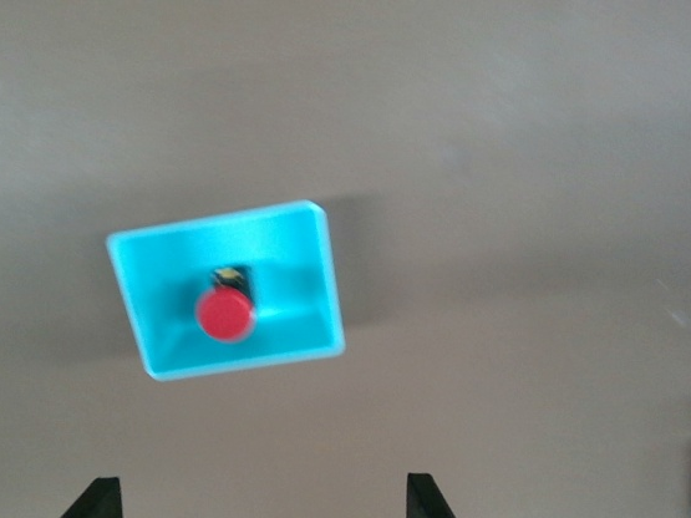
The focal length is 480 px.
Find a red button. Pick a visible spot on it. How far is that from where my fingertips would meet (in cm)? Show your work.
Where the fingertips would meet: at (267, 486), depth ≈ 16.4 cm
Red button: at (225, 311), depth ≈ 32.3 cm
Forward = object depth − fingertip depth = 32.3 − 16.4 = 15.9 cm
Right of the fingertips ≈ -3.8 cm
Down from the fingertips ≈ -5.7 cm
Straight-line distance = √(forward² + right² + down²) = √(15.9² + (-3.8)² + (-5.7)²) = 17.3 cm
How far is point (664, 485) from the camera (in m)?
0.46
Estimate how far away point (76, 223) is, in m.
0.38
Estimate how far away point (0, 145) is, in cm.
36.3
